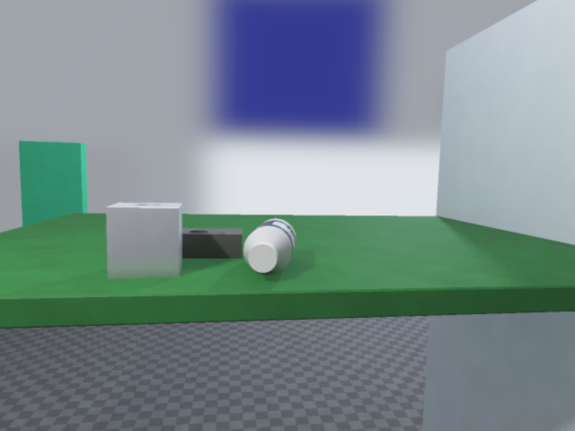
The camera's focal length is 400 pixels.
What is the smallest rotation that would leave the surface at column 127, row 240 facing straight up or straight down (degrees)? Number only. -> 90
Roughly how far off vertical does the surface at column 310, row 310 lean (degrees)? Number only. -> 0
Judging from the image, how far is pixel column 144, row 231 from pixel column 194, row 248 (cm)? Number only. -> 11
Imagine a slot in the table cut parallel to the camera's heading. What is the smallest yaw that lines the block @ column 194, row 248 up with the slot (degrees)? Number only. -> 83
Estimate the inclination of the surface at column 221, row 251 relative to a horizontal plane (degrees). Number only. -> 90
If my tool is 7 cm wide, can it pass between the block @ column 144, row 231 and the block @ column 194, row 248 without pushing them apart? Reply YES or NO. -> NO
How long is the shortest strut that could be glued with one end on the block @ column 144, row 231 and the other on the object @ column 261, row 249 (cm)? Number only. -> 7
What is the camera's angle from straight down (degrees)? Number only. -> 84
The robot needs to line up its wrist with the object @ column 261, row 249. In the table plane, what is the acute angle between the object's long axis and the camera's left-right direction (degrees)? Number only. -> 85
